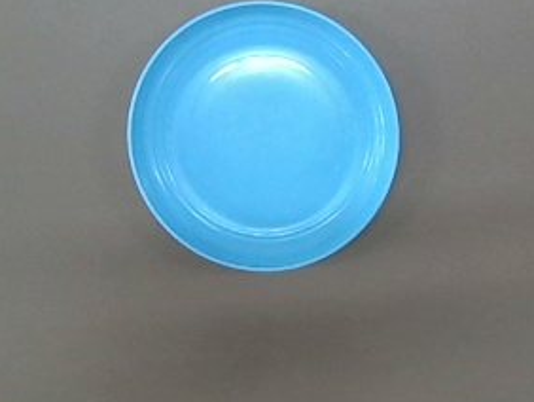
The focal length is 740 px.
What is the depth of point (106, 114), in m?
0.556
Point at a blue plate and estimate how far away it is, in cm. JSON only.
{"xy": [266, 137], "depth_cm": 55.2}
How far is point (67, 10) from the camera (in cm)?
54.3
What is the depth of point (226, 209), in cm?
55.8
